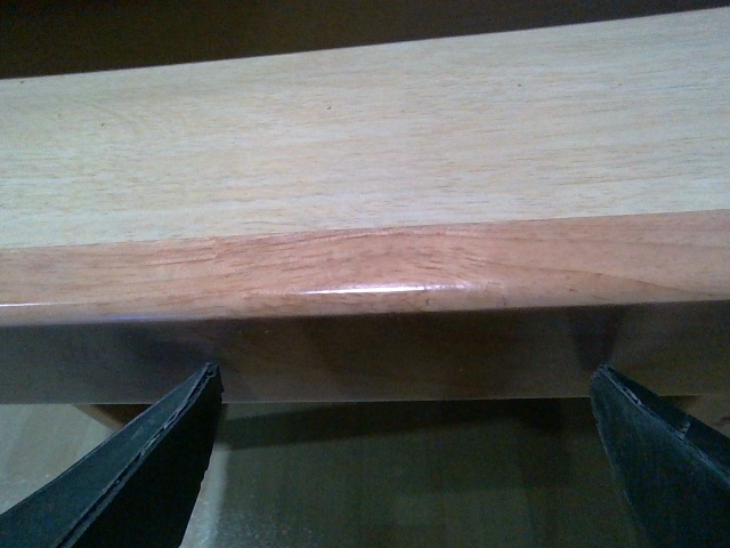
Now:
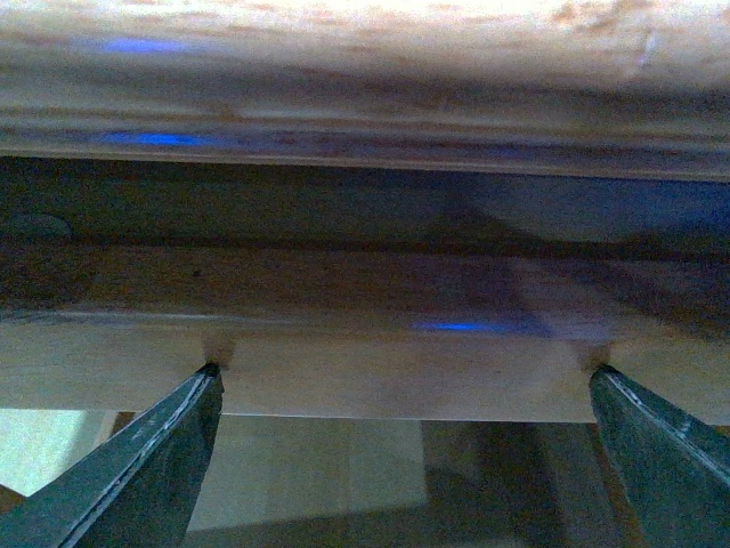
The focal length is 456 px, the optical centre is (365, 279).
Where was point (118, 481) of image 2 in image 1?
on the gripper
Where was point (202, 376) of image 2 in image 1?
on the gripper
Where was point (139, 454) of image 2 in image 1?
on the gripper
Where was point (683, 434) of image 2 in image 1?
on the gripper
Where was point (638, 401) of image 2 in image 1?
on the gripper
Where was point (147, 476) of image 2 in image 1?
on the gripper
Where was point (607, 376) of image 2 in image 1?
on the gripper
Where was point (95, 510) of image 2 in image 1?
on the gripper
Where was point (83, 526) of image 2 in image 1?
on the gripper
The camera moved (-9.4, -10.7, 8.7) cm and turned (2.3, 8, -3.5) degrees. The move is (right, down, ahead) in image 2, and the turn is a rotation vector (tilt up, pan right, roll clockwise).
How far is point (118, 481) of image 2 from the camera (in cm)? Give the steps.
Match in image 1: it moves with the camera, so can't triangulate
Depth by eye ≈ 6.6 cm
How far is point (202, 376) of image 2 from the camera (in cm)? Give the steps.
Match in image 1: it moves with the camera, so can't triangulate
Depth by eye ≈ 8.9 cm
